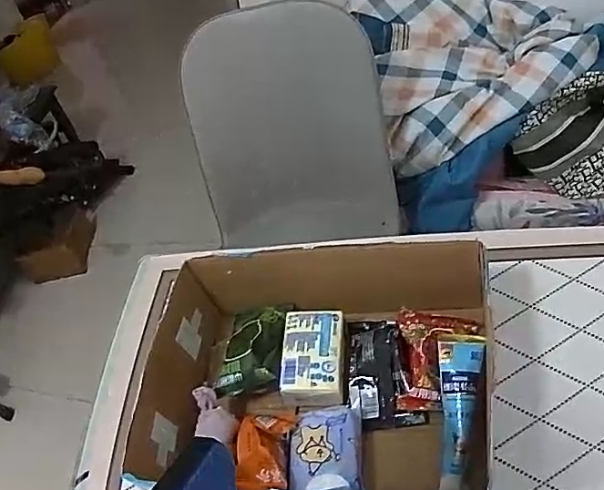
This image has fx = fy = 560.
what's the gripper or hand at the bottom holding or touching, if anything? It's reaching in right beside the orange packet, but I can't see a clear grip on anything.
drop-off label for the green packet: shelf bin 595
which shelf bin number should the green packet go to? The green packet goes to shelf bin 595.
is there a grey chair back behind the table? Yes, there is.
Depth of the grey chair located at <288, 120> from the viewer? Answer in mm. 1045
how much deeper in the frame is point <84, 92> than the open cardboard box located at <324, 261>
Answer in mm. 2409
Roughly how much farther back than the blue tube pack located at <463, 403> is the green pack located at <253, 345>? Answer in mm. 124
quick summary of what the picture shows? An open cardboard box of assorted packets and a blue tube sits on a white table, with a grey chair and plaid fabric behind it.
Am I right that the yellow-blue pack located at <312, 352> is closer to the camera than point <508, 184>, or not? Yes.
